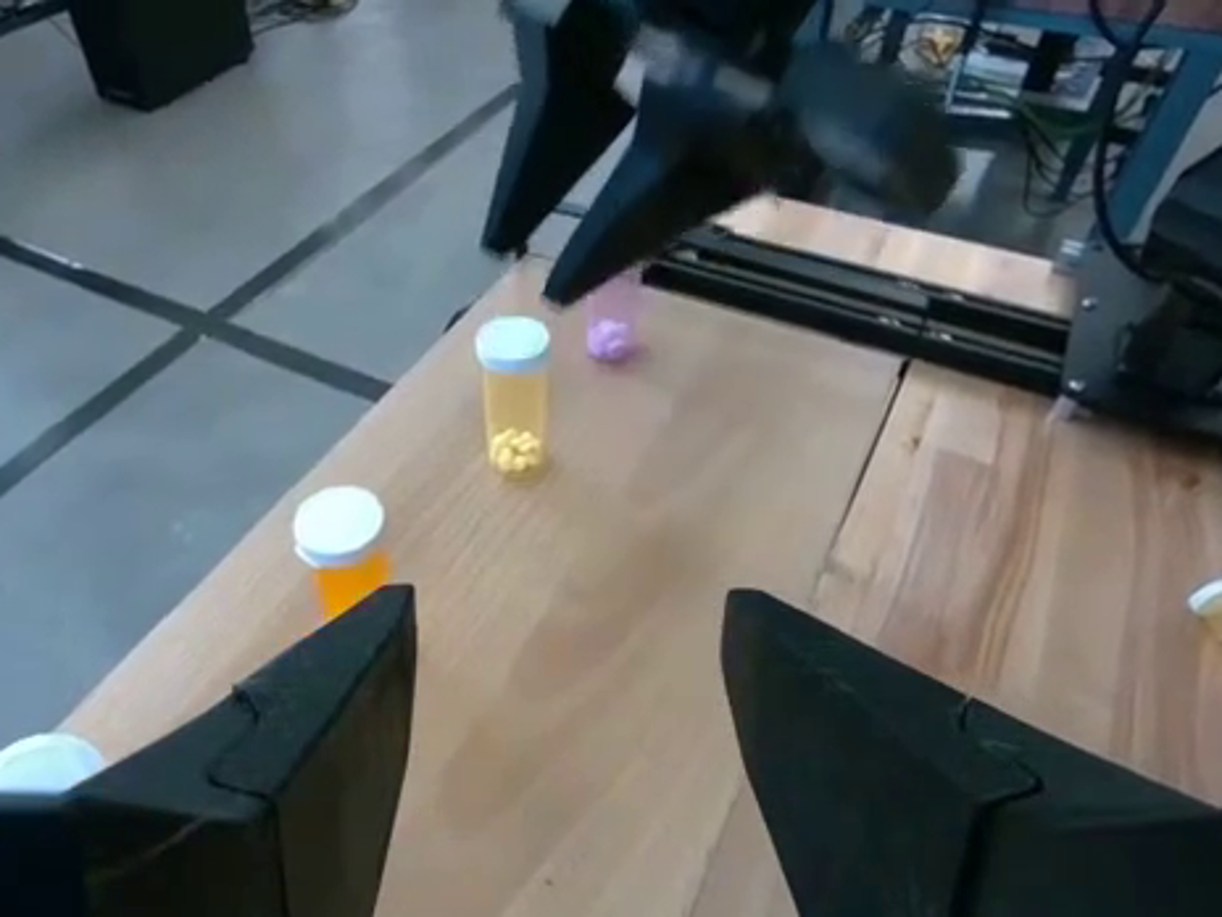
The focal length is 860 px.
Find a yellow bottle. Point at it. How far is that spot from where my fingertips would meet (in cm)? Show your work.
Where the fingertips would meet: pixel (587, 631), depth ≈ 11.0 cm
Yellow bottle: pixel (341, 515), depth ≈ 24.9 cm
Ahead = object depth − fingertip depth = 24.9 − 11.0 = 13.9 cm
Right of the fingertips ≈ -5.9 cm
Down from the fingertips ≈ -0.9 cm
Total distance = √(ahead² + right² + down²) = √(13.9² + (-5.9)² + (-0.9)²) = 15.1 cm
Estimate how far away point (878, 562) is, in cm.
49.5
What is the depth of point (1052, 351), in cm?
61.0
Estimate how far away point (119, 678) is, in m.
0.28
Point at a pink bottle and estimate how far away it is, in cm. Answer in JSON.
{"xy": [612, 330], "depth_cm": 39.1}
